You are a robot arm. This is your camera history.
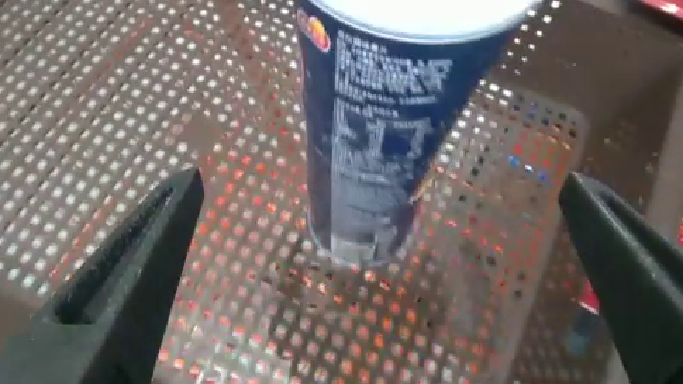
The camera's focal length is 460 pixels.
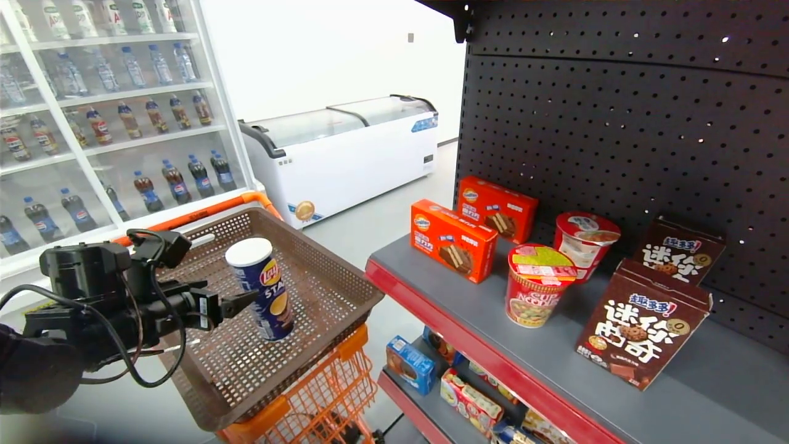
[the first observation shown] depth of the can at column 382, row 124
128 mm

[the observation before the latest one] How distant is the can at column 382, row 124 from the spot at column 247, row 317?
175 mm

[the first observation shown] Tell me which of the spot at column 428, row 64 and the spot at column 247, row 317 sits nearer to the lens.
the spot at column 428, row 64

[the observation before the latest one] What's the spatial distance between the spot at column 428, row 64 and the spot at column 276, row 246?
193 mm

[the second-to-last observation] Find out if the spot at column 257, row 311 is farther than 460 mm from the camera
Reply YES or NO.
NO

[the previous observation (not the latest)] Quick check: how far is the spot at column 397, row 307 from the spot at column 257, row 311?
82 mm

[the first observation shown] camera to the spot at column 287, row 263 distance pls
275 mm

